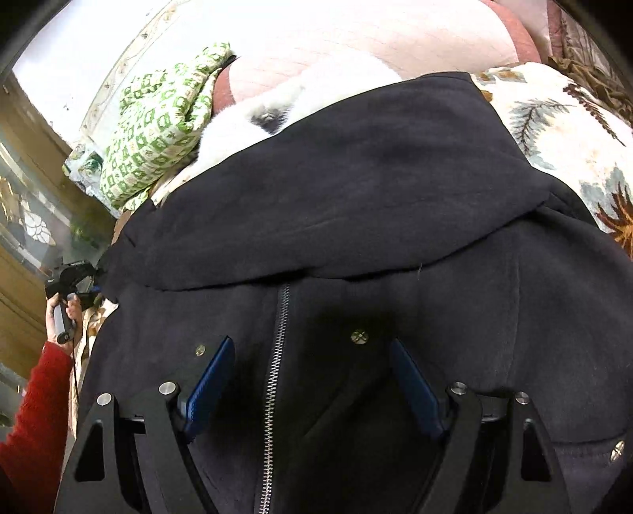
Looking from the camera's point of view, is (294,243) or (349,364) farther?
(294,243)

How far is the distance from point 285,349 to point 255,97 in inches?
16.42

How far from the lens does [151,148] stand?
413mm

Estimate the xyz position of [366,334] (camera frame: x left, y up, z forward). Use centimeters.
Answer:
(-2.8, -3.2, 12.0)

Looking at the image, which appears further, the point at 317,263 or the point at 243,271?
the point at 243,271

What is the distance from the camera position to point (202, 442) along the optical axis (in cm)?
11.5

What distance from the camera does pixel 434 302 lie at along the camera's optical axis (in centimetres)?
10.6

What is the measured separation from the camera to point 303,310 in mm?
153

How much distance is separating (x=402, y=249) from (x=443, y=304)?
4.4cm

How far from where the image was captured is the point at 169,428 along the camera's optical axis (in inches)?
2.00

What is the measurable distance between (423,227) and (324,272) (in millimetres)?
70

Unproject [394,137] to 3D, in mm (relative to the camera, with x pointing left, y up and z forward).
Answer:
(-58, 96, 148)

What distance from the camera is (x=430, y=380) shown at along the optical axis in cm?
7.4

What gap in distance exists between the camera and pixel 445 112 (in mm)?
133

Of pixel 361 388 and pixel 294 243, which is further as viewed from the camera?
pixel 294 243

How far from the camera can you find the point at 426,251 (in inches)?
4.89

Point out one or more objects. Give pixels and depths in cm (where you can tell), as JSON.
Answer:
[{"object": "silver zipper", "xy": [276, 356], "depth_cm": 14.3}, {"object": "wooden cabinet", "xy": [19, 276]}, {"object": "large dark navy hooded jacket", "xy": [356, 197]}, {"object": "green-and-white patterned pillow", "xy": [158, 131], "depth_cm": 37.8}, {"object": "leaf-patterned blanket", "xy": [554, 131]}]

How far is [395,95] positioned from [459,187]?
0.316 ft
